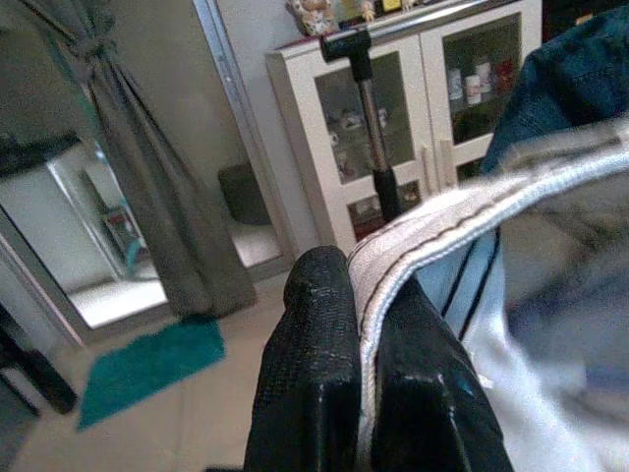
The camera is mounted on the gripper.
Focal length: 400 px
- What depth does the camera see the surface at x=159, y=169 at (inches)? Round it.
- Somewhere near 45 in.
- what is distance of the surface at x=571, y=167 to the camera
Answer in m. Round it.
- Estimated at 0.07 m.
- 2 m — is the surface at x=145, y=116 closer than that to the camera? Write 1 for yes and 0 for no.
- 1
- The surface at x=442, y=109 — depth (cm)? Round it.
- 107 cm.
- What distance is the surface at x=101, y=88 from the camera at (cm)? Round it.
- Its depth is about 103 cm.
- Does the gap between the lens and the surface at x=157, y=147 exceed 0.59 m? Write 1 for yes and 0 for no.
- 1
